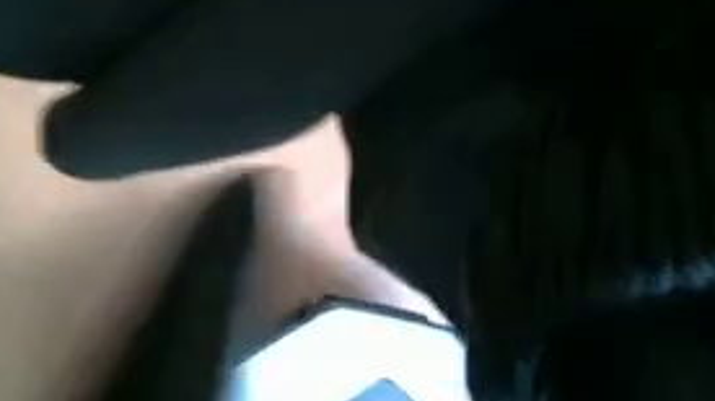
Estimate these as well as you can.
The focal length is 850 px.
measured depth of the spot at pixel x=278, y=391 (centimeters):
88
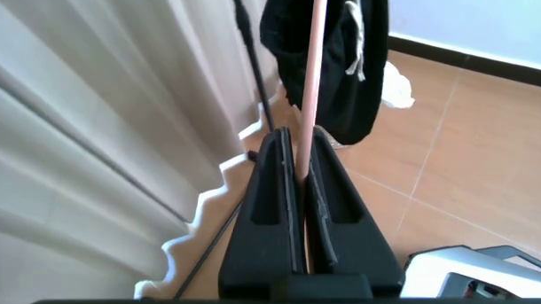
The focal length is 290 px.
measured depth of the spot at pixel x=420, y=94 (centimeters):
147
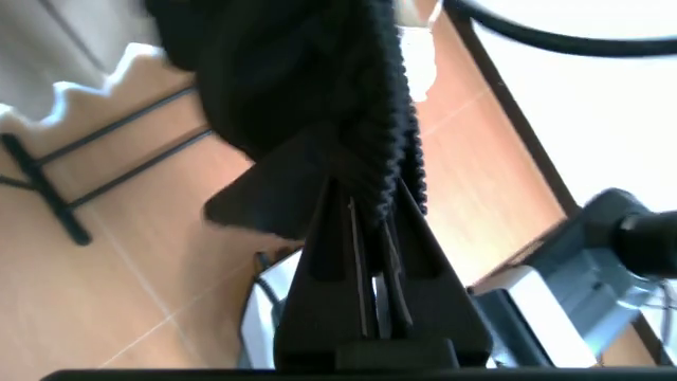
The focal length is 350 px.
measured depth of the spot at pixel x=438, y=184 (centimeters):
149
